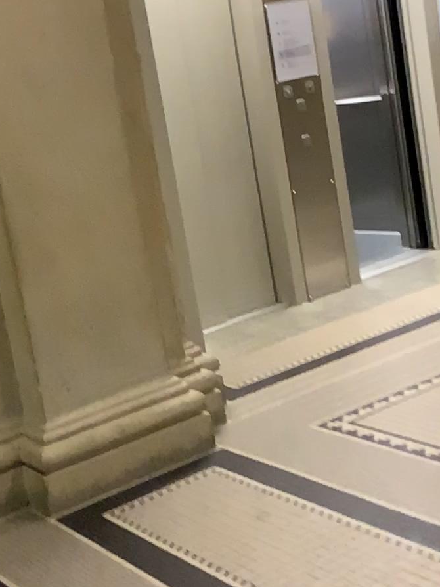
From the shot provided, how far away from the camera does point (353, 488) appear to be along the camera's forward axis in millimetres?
3426

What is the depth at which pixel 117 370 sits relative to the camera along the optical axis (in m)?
3.88

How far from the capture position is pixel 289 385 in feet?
14.6

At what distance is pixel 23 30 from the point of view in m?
3.50

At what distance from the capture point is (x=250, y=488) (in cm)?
355

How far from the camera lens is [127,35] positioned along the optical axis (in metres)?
3.86

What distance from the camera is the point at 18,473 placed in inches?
146

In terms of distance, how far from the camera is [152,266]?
3.96 meters
